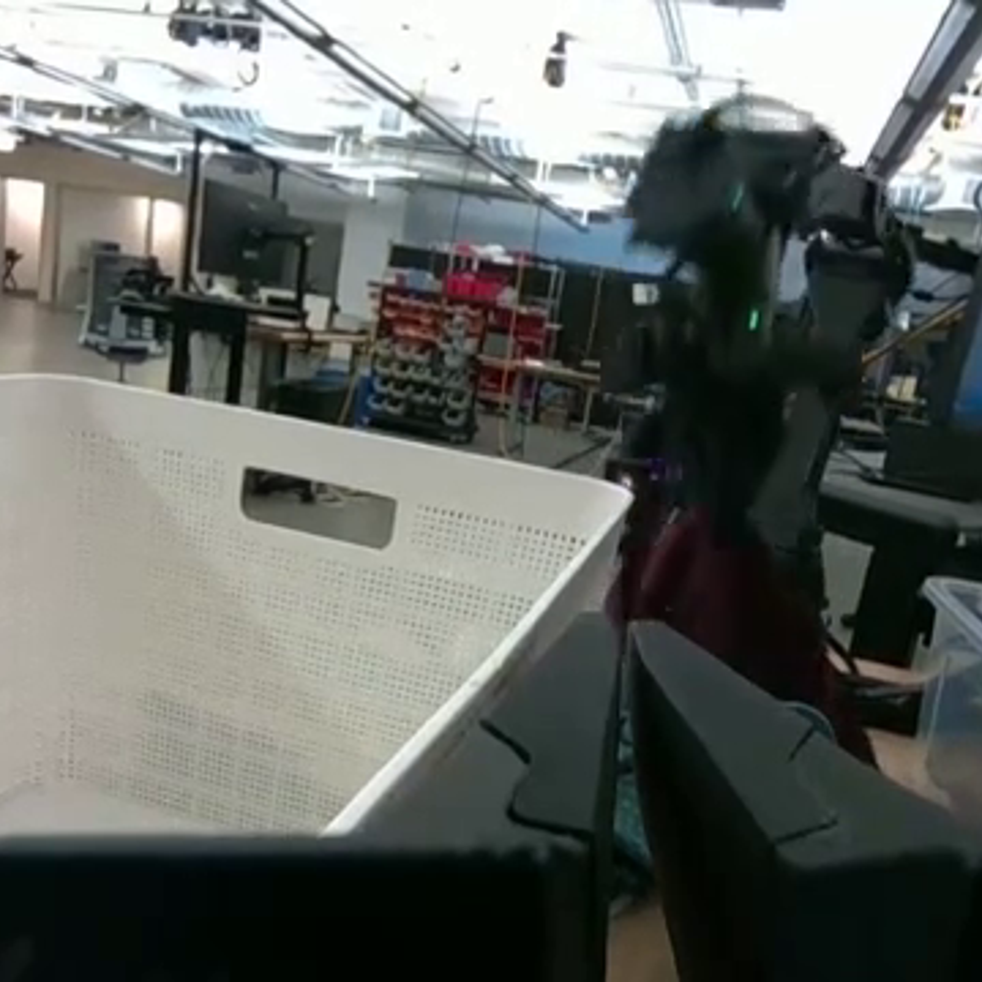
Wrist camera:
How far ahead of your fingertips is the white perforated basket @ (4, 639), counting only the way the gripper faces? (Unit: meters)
Roughly 0.260 meters

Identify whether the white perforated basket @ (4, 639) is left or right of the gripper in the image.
Left

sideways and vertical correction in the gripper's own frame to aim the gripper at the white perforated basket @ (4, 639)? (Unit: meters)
Left: 0.259 meters, down: 0.143 meters

